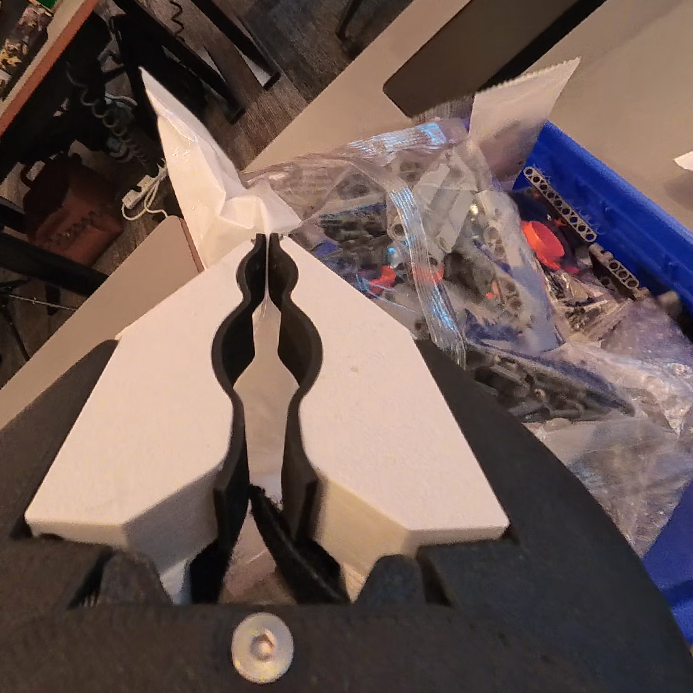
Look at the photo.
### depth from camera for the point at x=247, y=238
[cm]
The picture puts the point at x=247, y=238 at a depth of 14.0 cm.

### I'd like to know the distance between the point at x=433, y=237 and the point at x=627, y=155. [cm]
The actual distance between the point at x=433, y=237 and the point at x=627, y=155 is close to 28.1 cm.

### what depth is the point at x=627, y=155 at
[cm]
Measured from the camera, the point at x=627, y=155 is 39.5 cm away.

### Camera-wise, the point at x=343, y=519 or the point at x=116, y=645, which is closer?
Comparing the point at x=343, y=519 and the point at x=116, y=645, the smaller distance from the camera belongs to the point at x=116, y=645.

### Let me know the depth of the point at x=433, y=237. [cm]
The point at x=433, y=237 is at a depth of 19.4 cm.

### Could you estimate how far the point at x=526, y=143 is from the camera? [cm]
The point at x=526, y=143 appears at a camera distance of 25.6 cm.

